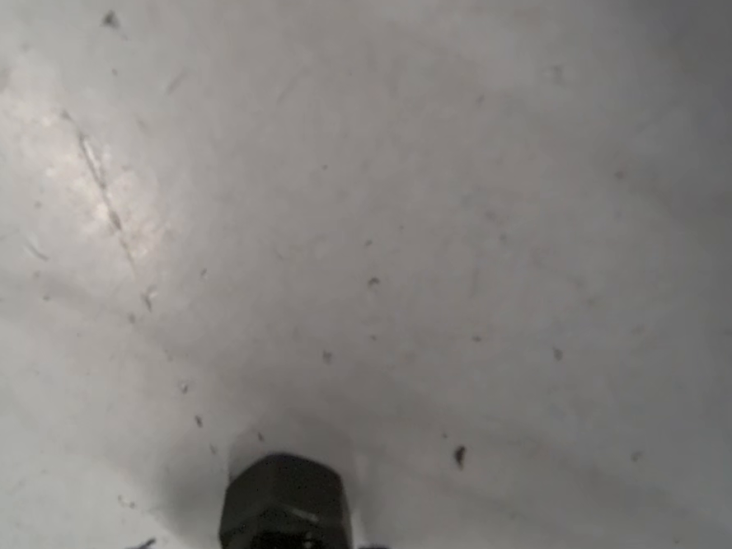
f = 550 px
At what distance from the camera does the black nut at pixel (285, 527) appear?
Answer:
0.086 m
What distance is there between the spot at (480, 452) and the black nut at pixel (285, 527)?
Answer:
0.033 m
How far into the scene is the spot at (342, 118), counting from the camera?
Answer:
0.072 m
